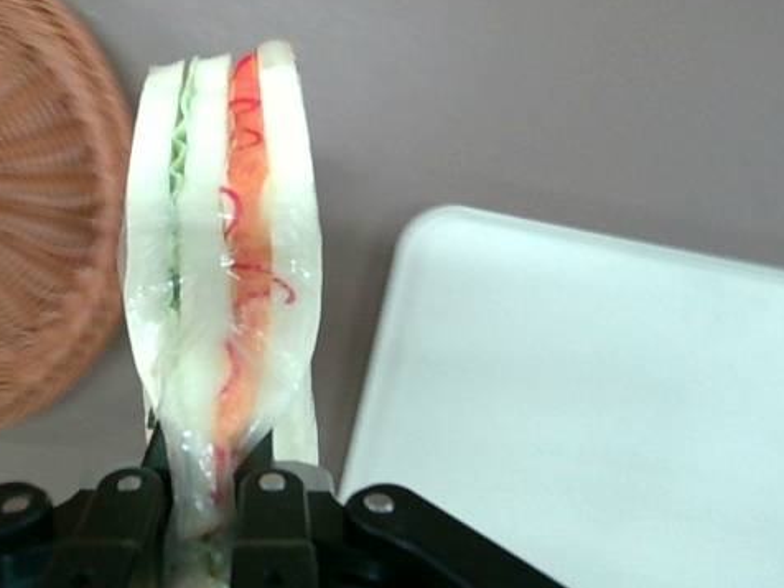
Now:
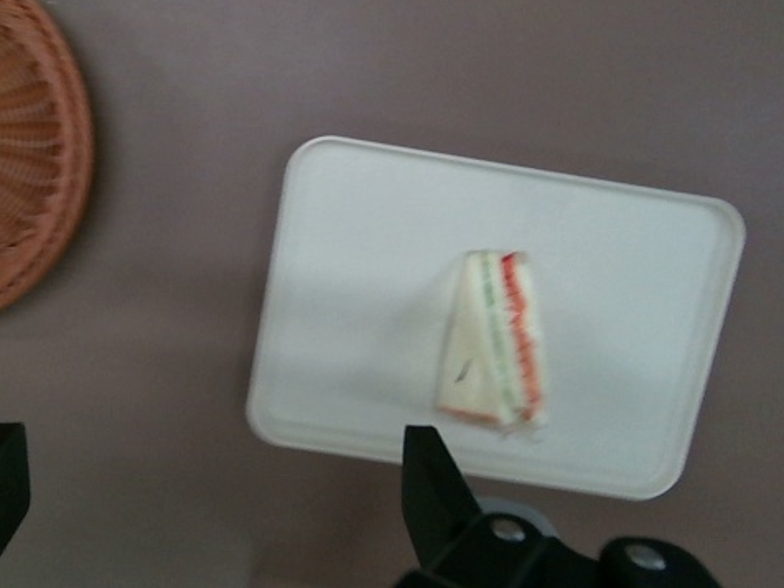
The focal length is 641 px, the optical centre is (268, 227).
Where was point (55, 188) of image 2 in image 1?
[90, 261]
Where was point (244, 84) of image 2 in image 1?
[344, 132]
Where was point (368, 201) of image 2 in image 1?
[499, 291]
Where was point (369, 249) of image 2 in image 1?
[496, 352]
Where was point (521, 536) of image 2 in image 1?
on the gripper
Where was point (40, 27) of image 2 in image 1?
[78, 53]
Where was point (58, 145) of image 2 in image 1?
[95, 205]
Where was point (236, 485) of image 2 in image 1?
out of view
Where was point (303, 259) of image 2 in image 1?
[409, 361]
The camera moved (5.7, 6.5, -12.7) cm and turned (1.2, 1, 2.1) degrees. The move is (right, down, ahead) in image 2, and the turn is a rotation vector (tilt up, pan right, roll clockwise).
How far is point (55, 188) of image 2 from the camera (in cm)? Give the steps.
Same point in image 1: (90, 261)
Lens distortion: small
Without the rotation = (90, 261) rotated by (-1.2, -1, -2.1) degrees = (79, 281)
Parallax in y = 281 - 188 = 93 px
Pixels from centre = 281 - 227 = 54 px
Depth = (focal length × move down - pixels from centre × move ahead) / parallax = (641 × 6.5 - 54 × (-12.7)) / 93 = (4166.5 - (-685.8)) / 93 = 4852.3 / 93 = 52.2 cm
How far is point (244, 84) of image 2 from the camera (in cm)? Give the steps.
Same point in image 1: (344, 132)
Lens distortion: small
Without the rotation = (344, 132) rotated by (-1.2, -1, -2.1) degrees = (329, 143)
Parallax in x = 329 - 244 = 85 px
Pixels from centre = 329 - 268 = 61 px
Depth = (focal length × move right - pixels from centre × move ahead) / parallax = (641 × 5.7 - 61 × (-12.7)) / 85 = (3653.7 - (-774.7)) / 85 = 4428.4 / 85 = 52.1 cm
